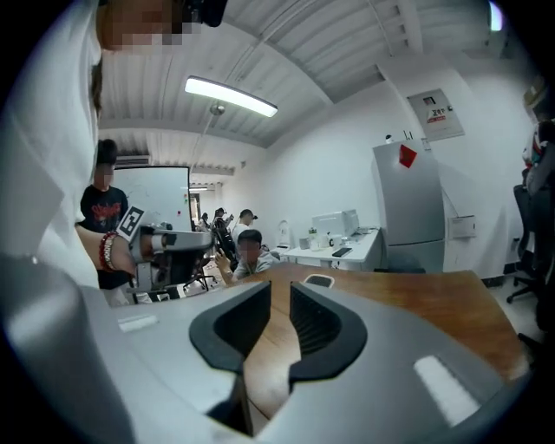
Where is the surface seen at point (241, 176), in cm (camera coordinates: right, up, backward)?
(-118.9, 126.6, -377.0)

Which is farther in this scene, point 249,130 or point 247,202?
point 247,202

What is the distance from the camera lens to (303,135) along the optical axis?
2.07m

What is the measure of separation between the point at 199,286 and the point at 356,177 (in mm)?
3111

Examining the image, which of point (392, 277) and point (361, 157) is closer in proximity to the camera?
point (392, 277)

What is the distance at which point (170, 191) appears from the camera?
103.3cm

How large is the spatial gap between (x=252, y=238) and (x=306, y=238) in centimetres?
46.8

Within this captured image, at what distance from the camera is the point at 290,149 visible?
2317 mm

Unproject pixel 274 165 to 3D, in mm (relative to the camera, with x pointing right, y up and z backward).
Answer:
(-135, 1132, -2671)

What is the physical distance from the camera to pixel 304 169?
212.4cm

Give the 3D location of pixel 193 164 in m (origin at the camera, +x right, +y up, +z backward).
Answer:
(-2.451, 1.520, -3.137)

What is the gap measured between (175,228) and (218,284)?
155.3 centimetres

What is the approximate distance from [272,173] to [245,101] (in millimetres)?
1558

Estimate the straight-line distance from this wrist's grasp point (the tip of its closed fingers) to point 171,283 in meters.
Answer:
0.22

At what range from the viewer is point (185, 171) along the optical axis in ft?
3.69

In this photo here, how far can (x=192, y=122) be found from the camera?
1722 millimetres

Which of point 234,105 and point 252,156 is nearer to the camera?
point 234,105

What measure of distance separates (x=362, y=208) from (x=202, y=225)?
14.219ft

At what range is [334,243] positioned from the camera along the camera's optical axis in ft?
2.83

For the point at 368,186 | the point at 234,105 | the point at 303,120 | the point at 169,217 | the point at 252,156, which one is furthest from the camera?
the point at 252,156

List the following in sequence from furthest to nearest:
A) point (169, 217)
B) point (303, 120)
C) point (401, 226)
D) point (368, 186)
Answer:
point (303, 120) → point (368, 186) → point (169, 217) → point (401, 226)

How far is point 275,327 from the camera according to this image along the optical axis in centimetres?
30.0

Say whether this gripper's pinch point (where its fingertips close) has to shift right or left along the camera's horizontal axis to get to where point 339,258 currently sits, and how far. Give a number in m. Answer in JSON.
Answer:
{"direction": "right", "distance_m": 0.341}

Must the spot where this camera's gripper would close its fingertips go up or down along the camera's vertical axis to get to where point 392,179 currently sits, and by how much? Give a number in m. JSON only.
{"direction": "up", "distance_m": 0.364}

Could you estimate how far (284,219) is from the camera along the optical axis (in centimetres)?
256.9

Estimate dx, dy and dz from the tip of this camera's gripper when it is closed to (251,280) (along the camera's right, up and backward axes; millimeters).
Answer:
(-144, -273, -530)

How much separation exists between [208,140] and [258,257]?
2718 mm
